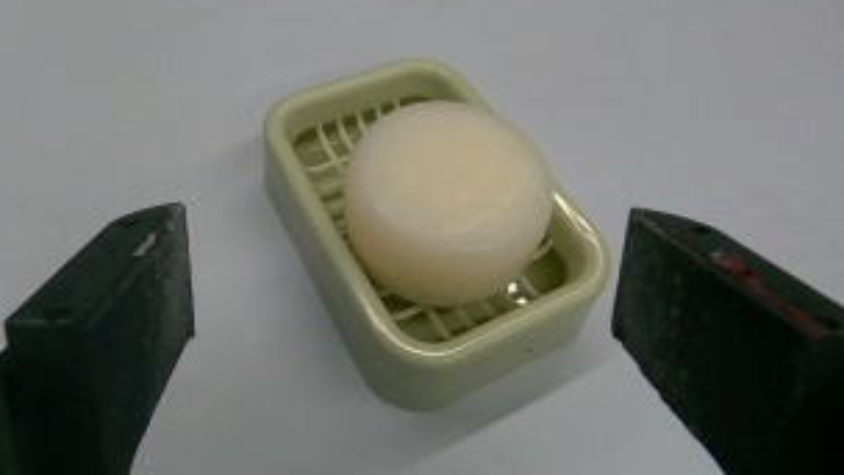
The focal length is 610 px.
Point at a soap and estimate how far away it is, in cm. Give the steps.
Pixel: (448, 198)
Endpoints: (342, 202), (551, 202)
Size in the image = 551 − 342 = 209 px
Real size ≈ 6.4 cm
Depth = focal length × real size / size in the image = 610 × 6.4 / 209 = 18.7 cm
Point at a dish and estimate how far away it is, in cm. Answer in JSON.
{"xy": [376, 343], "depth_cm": 17.8}
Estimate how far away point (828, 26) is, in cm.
32.4
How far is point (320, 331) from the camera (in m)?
0.209
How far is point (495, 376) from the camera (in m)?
0.197
